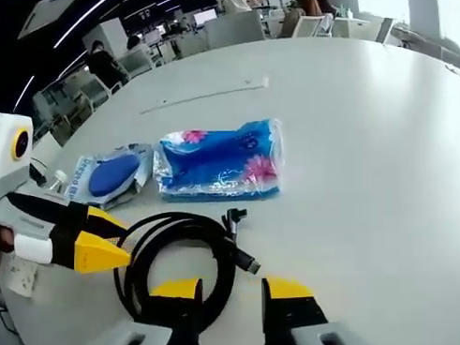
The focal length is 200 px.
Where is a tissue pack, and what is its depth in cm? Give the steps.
Position in the image: (218, 161)
Opposite edges: (153, 173), (280, 156)
Span in pixels = √((280 − 153)² + (173 − 156)²) = 128 px
Actual span ≈ 13.7 cm
Distance from the camera = focal length × actual span ÷ span in pixels = 200 × 13.7 ÷ 128 = 21.4 cm
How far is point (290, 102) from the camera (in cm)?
27.5
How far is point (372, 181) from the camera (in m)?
0.156
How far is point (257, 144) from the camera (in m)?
0.192
